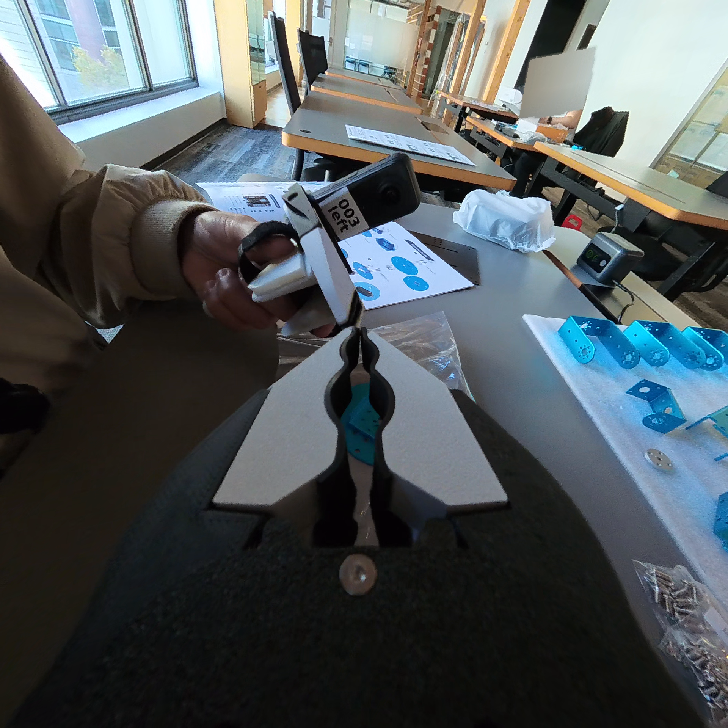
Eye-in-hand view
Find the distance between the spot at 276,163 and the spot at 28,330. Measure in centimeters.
Approximately 369.7 cm.
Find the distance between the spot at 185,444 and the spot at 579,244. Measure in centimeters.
Approximately 78.9 cm.
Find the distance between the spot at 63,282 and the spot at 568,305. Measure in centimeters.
Approximately 60.0 cm.
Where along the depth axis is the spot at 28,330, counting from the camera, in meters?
0.209 m.
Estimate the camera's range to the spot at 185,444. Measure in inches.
Approximately 8.2 in.
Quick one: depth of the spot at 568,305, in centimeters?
About 44.7 cm.
